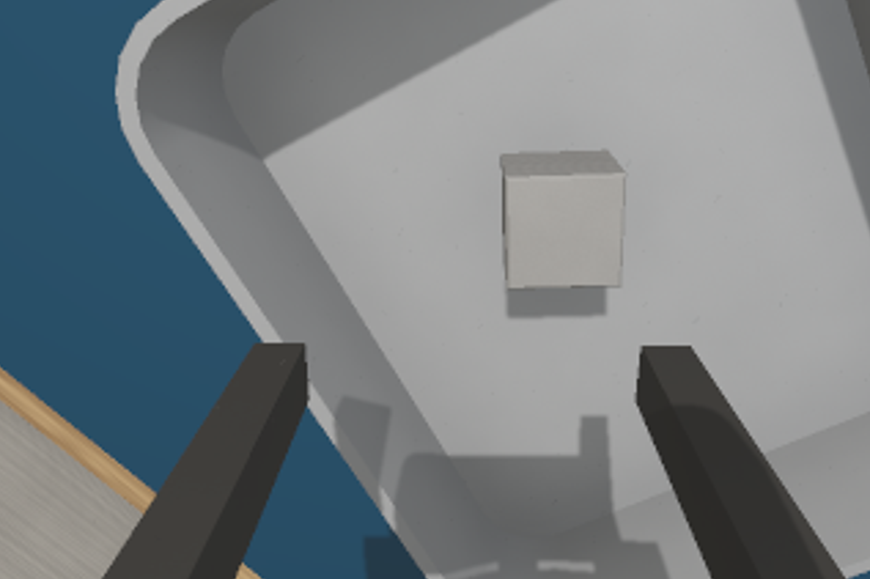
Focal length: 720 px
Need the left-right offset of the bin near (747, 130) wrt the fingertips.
right by 3.6 in
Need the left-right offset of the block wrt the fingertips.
right by 1.1 in
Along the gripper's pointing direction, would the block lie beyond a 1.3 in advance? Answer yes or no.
yes
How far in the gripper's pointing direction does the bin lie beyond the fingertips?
about 4.5 in
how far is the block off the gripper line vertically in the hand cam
up by 0.3 in
